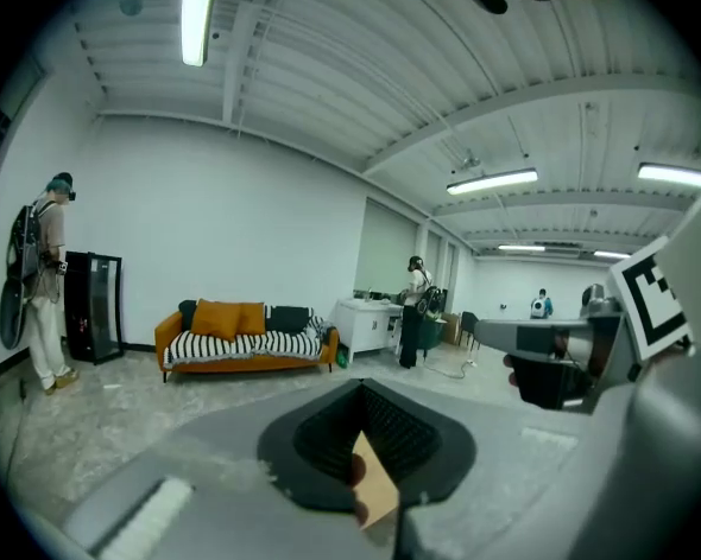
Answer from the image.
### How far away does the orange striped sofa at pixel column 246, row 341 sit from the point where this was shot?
1.49 m

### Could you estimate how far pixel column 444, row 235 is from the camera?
3.90 m

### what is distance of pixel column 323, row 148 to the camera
2.00 m

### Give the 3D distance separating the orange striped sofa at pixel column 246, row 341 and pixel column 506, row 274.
5.89 m

